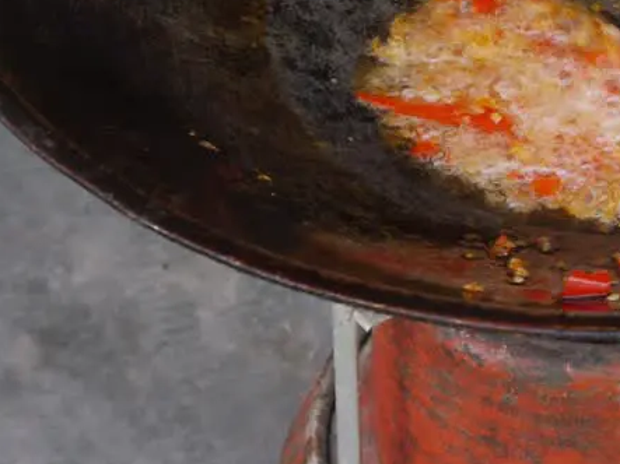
<question>Along the viewing direction, how far away is the chopped chili at <440, 113>?</question>
<answer>about 107.1 cm</answer>
<question>Length of the chopped chili at <440, 113> (longest side)?</question>
<answer>about 6.6 cm</answer>
